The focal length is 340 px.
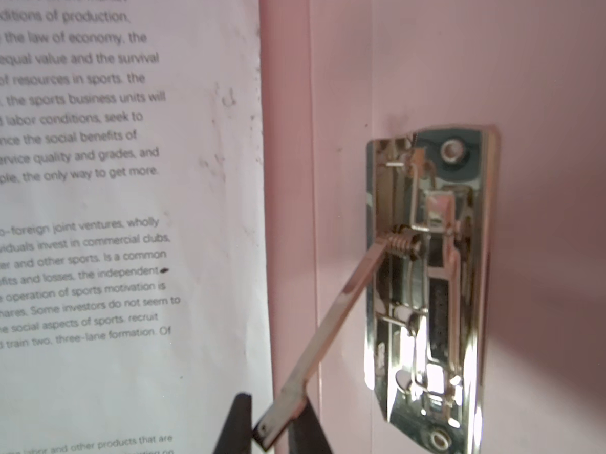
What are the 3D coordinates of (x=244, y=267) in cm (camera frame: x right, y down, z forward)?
(-2.5, 1.5, 14.0)

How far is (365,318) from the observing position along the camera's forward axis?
0.128 meters

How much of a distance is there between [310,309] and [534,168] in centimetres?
8.7

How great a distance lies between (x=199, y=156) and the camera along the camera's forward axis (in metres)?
0.129

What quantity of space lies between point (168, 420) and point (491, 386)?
130 mm

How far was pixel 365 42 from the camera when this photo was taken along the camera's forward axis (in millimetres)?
108

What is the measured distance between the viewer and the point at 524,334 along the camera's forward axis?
3.96 inches

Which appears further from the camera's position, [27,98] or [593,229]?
[27,98]

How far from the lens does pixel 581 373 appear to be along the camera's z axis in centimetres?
9.4

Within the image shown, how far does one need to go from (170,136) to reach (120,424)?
0.402 ft

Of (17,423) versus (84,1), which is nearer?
(84,1)

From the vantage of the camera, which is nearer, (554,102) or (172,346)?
(554,102)

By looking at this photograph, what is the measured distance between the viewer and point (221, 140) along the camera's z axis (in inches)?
5.07

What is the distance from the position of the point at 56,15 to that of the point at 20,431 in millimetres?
161

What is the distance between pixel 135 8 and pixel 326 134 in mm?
78

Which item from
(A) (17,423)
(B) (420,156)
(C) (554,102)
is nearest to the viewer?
(C) (554,102)

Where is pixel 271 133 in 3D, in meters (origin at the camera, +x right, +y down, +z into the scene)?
(-0.013, -0.034, 0.131)

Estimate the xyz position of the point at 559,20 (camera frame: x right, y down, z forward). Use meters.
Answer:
(0.056, -0.043, 0.081)

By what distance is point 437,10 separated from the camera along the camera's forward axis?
0.310 feet

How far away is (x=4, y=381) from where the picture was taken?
13.5 centimetres

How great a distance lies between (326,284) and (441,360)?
1.77 inches

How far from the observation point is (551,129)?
86 mm

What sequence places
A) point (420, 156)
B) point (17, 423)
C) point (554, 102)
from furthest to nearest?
1. point (17, 423)
2. point (420, 156)
3. point (554, 102)
